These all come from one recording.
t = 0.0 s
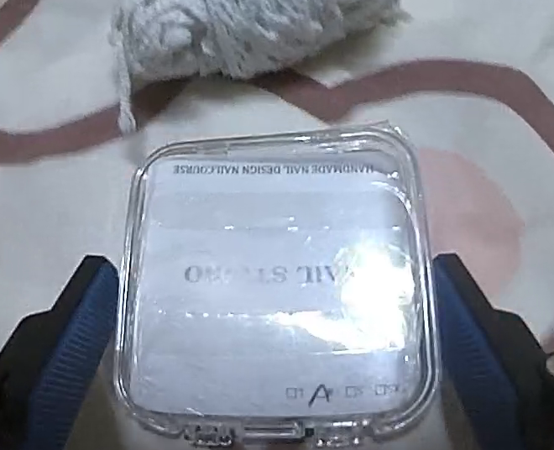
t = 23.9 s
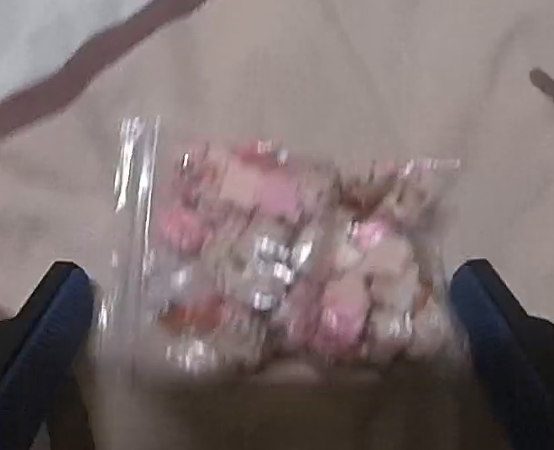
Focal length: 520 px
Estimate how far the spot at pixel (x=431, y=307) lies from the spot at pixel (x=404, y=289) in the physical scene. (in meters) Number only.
0.008
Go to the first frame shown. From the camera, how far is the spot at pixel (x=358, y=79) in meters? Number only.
0.144
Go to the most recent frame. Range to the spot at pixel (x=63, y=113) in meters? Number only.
0.125
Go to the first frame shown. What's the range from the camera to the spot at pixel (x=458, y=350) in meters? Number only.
0.099
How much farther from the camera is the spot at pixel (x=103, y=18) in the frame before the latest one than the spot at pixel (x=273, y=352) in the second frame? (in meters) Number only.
0.042
